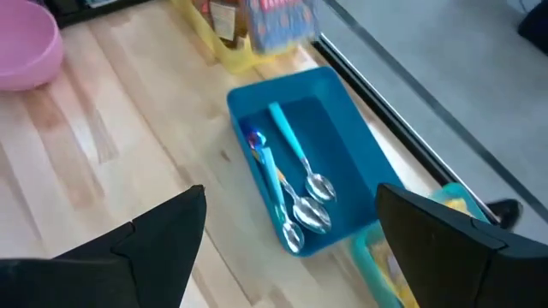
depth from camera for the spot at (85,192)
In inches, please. 15.2
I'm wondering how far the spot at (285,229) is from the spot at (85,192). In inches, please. 11.2
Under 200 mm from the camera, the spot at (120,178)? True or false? False
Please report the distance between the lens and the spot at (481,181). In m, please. 1.527
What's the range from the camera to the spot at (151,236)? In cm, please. 6.8
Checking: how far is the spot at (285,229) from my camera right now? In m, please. 0.384
